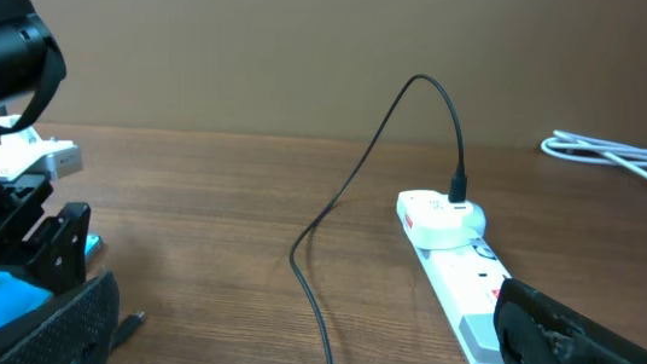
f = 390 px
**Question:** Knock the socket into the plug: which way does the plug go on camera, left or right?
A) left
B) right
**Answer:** A)

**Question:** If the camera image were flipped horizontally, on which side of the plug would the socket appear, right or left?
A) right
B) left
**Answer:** B)

